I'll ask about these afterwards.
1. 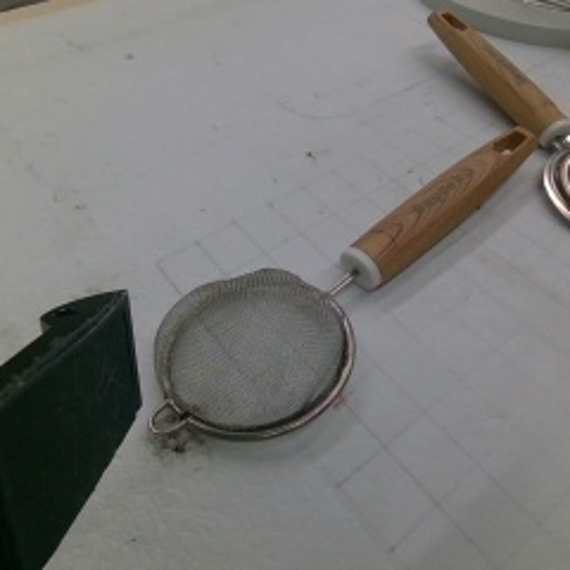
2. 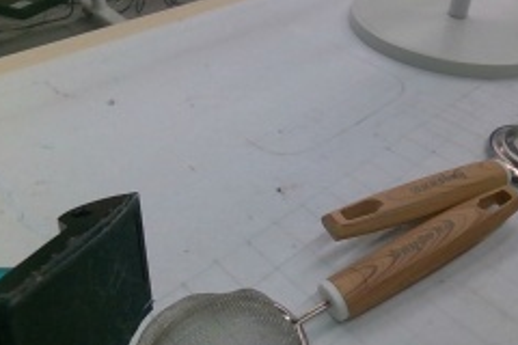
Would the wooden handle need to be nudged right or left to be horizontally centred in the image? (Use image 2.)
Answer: left
